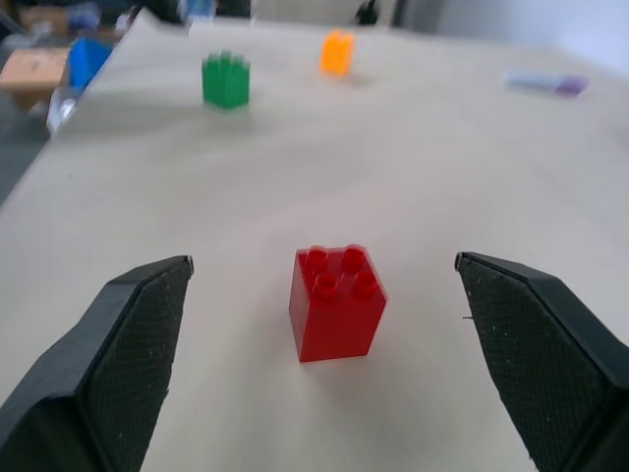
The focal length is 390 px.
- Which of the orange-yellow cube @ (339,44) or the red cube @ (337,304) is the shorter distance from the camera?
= red cube
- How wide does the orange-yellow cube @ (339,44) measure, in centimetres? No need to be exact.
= 4
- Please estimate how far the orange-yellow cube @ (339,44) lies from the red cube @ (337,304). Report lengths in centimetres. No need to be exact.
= 41
